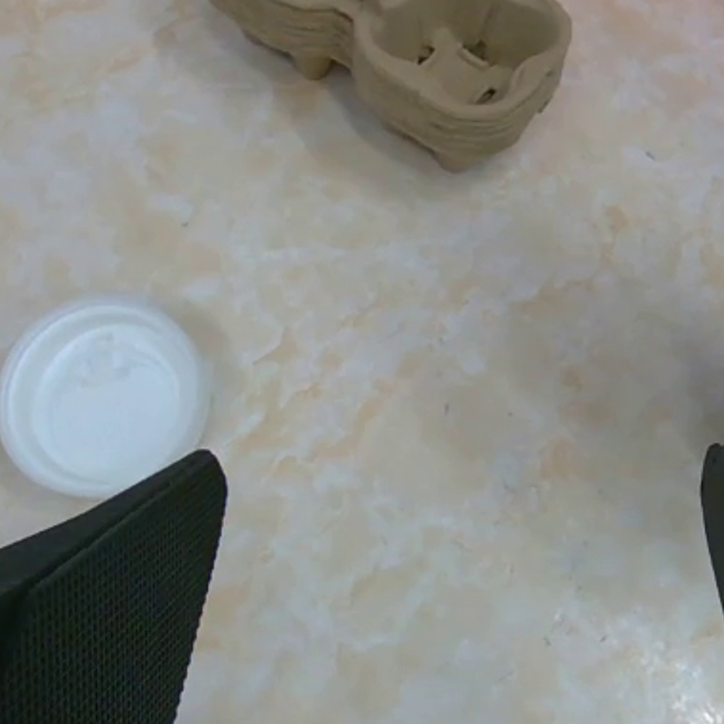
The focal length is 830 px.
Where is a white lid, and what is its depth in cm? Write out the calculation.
Position in the image: (102, 398)
Edge pixels: (7, 448), (190, 342)
Apparent span = √((190 - 7)² + (448 - 342)²) = 211 px
Real span ≈ 9.3 cm
Distance = focal length · real span / apparent span = 830 · 9.3 / 211 = 36.6 cm
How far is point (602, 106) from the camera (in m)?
0.539
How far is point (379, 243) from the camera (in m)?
0.469
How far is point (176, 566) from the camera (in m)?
0.124
